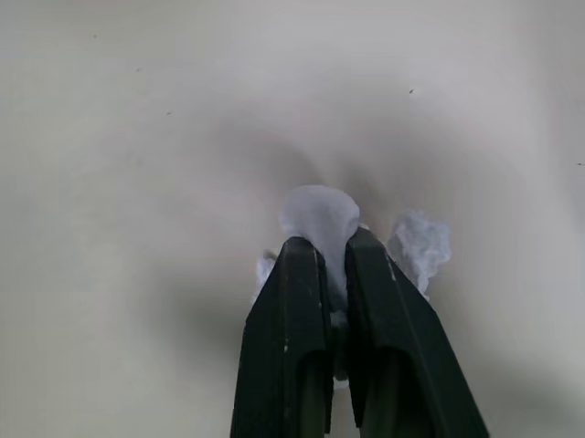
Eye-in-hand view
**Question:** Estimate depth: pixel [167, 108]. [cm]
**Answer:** 14.4 centimeters

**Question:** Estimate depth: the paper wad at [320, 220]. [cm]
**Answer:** 8.6 centimeters

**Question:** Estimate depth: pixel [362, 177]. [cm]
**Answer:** 13.8 centimeters

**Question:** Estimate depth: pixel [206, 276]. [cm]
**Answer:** 11.8 centimeters

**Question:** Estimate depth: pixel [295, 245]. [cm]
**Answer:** 7.6 centimeters

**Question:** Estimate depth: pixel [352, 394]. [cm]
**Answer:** 6.8 centimeters

